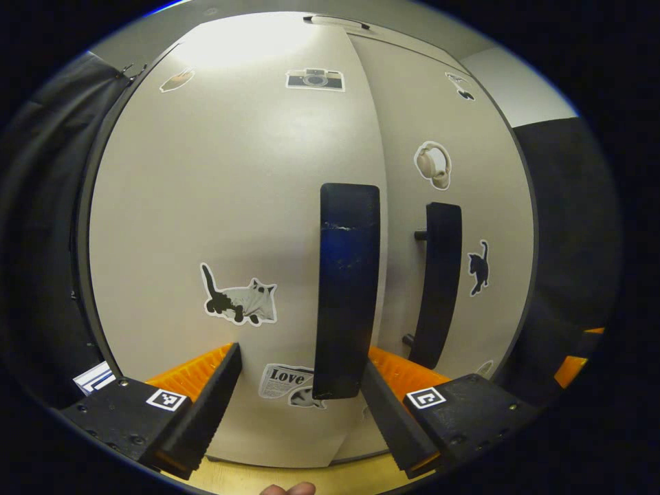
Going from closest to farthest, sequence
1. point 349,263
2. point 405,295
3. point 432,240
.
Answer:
point 349,263 < point 432,240 < point 405,295

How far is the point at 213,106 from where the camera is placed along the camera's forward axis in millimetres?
126

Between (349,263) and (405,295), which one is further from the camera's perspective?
(405,295)

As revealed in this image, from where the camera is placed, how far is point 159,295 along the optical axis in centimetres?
12.4

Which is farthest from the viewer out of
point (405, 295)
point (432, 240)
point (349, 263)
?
point (405, 295)

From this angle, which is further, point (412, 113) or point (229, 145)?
point (412, 113)

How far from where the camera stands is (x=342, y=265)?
4.11 inches

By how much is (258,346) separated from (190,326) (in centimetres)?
5.4

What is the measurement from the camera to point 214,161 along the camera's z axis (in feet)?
0.422

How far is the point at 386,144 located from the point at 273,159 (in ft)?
0.293

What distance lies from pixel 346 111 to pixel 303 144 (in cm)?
5.4

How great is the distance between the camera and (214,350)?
11.7 cm

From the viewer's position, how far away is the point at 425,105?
0.163 m

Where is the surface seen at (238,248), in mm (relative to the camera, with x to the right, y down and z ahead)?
(-59, 1, 134)

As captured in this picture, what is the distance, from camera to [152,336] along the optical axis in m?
0.122

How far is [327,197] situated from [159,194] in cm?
12.6

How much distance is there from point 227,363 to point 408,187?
18.7 centimetres

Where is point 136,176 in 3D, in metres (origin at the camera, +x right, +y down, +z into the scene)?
(-0.153, -0.069, 0.117)

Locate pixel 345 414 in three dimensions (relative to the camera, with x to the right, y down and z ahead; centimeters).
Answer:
(2.4, 17.9, 15.1)

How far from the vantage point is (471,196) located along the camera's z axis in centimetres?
16.8

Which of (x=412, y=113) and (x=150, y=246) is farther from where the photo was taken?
(x=412, y=113)

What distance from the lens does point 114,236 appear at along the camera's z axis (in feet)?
0.378

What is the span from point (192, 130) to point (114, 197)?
95 millimetres
